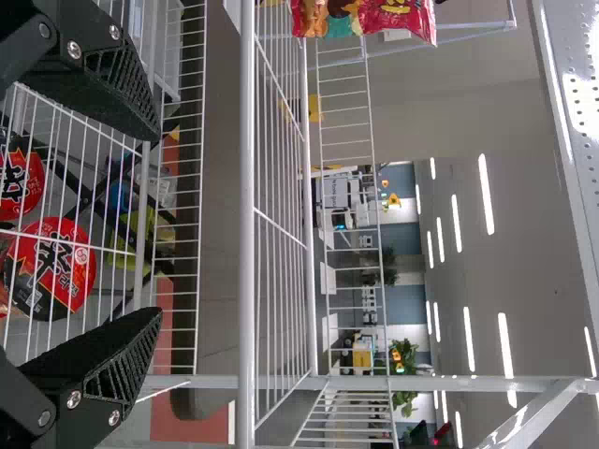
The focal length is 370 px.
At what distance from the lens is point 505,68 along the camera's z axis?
1.491 meters

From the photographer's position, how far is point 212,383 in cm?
49.9

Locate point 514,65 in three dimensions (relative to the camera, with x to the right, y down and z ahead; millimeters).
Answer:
(856, -642, 1485)

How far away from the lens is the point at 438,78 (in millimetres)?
1554

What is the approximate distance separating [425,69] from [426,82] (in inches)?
2.36

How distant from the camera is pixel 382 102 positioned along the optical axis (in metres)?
1.612

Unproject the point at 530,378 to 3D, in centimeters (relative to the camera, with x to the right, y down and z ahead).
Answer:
(27.7, 19.1, 44.6)

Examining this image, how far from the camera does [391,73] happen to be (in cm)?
160.5

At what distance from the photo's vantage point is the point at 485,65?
1.512 m

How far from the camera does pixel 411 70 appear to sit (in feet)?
5.202

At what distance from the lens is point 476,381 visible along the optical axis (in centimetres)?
44.9

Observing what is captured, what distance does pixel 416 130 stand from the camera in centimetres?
186.4

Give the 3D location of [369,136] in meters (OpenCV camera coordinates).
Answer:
(0.338, -0.447, 1.906)
